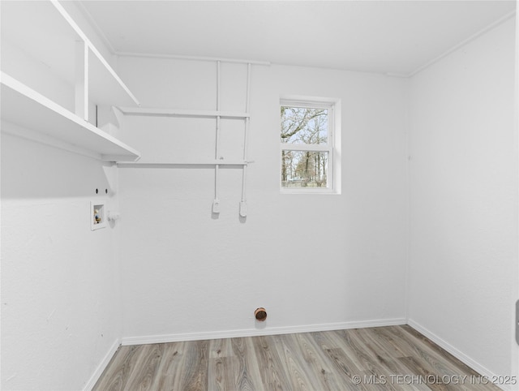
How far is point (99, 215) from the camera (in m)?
1.883
